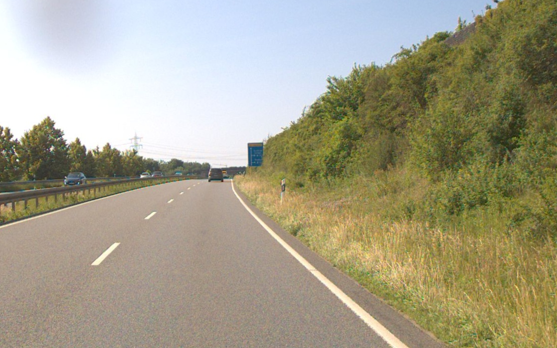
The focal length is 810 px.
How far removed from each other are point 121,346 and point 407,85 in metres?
27.2

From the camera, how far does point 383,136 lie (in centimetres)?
3077

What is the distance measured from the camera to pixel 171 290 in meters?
10.5

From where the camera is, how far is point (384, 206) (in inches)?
943

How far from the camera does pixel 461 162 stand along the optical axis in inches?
873

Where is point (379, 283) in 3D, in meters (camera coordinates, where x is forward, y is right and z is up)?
(11.04, 1.35, -1.40)

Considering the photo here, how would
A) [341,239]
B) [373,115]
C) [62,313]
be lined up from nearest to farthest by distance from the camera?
[62,313] < [341,239] < [373,115]

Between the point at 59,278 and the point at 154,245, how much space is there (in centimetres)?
520

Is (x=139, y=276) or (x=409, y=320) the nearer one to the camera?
(x=409, y=320)

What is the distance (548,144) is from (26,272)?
35.9 ft

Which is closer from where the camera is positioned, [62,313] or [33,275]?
[62,313]

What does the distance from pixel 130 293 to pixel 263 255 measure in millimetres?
5064

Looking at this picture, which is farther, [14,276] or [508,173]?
[508,173]

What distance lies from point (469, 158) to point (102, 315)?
43.4 feet

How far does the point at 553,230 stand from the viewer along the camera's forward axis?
1365 cm

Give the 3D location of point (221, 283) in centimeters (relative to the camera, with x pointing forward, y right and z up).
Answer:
(1110, -78, -144)

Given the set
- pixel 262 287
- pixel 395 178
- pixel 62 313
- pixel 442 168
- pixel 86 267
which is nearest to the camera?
pixel 62 313

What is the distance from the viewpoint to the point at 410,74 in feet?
109

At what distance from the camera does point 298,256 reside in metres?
14.8

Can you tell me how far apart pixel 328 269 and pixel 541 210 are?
14.7ft

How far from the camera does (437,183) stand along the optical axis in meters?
22.9

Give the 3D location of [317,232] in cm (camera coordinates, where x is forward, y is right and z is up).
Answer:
(1740, 82, -120)

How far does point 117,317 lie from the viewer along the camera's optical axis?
8.56 m
